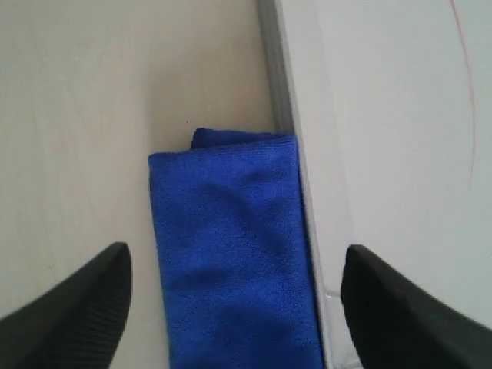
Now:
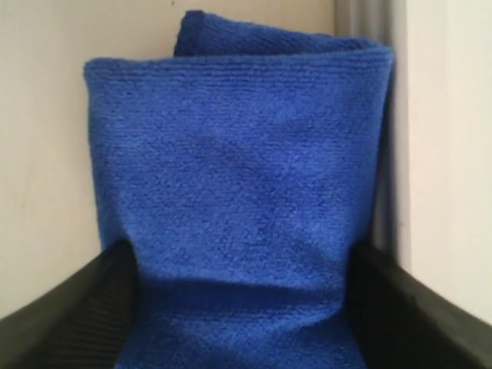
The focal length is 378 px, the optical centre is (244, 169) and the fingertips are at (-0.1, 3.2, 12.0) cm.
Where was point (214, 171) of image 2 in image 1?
[217, 200]
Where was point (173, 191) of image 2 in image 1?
[197, 212]
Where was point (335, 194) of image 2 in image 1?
[279, 208]
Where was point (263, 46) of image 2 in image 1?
[234, 140]
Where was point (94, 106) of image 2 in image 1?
[154, 175]
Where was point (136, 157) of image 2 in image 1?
[177, 198]
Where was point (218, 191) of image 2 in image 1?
[220, 210]
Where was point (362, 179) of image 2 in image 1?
[292, 198]
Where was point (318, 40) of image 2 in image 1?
[260, 135]
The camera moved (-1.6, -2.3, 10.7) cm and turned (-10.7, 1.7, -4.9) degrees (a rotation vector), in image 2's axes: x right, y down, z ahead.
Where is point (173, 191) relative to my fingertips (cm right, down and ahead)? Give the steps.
In image 1: (197, 212)
Lens distortion: small
Without the rotation = (197, 212) rotated by (10.7, -1.7, 4.9) degrees = (185, 137)
Parallax in y = 137 - 191 = -54 px
Pixels from centre = 137 - 169 = -32 px
Depth = (focal length * move down - pixels from centre * move ahead) / parallax = (378 * (-2.3) - (-32) * 10.7) / (-54) = (-869.4 - (-342.4)) / (-54) = -527 / (-54) = 9.8 cm
Right of the camera = (x - centre x) * depth / focal length = (173 - 244) * 9.8 / 378 = -1.8 cm
Down from the camera = (y - centre y) * depth / focal length = (191 - 169) * 9.8 / 378 = 0.6 cm
Offset = (right, down, depth) - fingertips = (-1.8, 0.6, 9.8) - (-0.1, 3.2, 12.0) = (-1.7, -2.6, -2.2) cm
Between the fingers? no
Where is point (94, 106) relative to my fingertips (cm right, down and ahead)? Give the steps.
In image 1: (154, 175)
Lens distortion: small
Without the rotation = (154, 175) rotated by (10.7, -1.7, 4.9) degrees = (143, 95)
Parallax in x = 143 - 94 = 49 px
Pixels from centre = 143 - 244 = -101 px
Depth = (focal length * move right - pixels from centre * move ahead) / parallax = (378 * (-1.6) - (-101) * 10.7) / 49 = (-604.8 - (-1080.7)) / 49 = 475.9 / 49 = 9.7 cm
Right of the camera = (x - centre x) * depth / focal length = (94 - 244) * 9.7 / 378 = -3.8 cm
Down from the camera = (y - centre y) * depth / focal length = (106 - 169) * 9.7 / 378 = -1.6 cm
Offset = (right, down, depth) - fingertips = (-3.8, -1.6, 9.7) - (-0.1, 3.2, 12.0) = (-3.7, -4.8, -2.3) cm
Between the fingers? no
